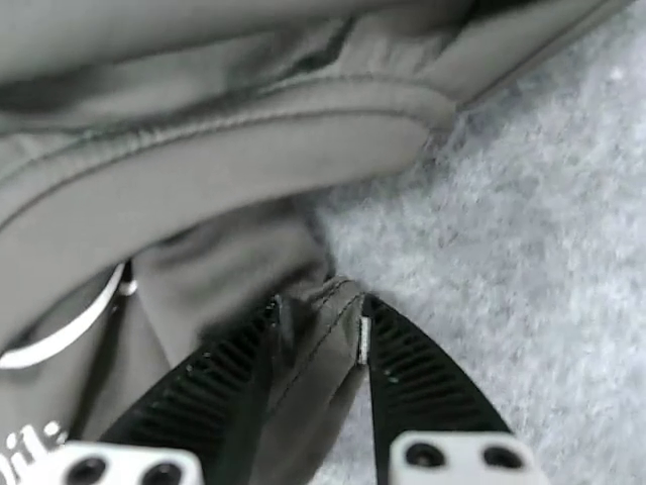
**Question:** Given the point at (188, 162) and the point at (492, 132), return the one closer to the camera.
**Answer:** the point at (188, 162)

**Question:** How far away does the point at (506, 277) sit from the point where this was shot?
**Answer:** about 14.5 cm

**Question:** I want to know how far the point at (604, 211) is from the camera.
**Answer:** about 14.4 cm

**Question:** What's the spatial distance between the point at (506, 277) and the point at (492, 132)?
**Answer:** about 4.5 cm

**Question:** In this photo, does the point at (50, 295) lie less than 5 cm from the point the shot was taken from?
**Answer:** nope

